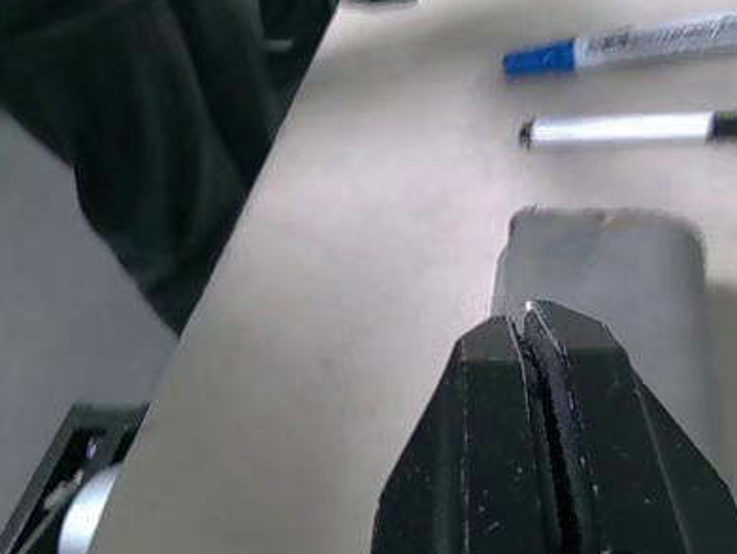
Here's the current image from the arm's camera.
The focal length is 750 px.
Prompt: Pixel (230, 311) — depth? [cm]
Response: 27.9

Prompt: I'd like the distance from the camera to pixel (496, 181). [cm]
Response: 28.0

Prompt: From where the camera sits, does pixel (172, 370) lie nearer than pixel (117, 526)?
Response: no

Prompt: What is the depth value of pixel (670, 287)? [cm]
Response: 18.6

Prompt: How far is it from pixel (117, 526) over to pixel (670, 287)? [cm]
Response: 17.4

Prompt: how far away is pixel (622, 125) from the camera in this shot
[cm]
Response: 26.5

